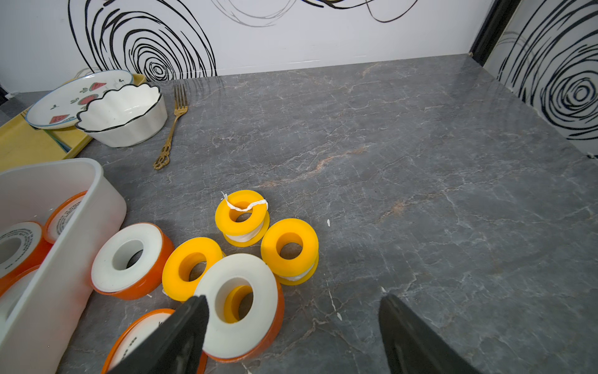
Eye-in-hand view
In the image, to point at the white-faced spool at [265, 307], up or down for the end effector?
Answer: down
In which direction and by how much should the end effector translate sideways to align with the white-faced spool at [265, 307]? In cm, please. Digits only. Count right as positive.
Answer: -2.1
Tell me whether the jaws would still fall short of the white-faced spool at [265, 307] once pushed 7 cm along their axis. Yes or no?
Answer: No
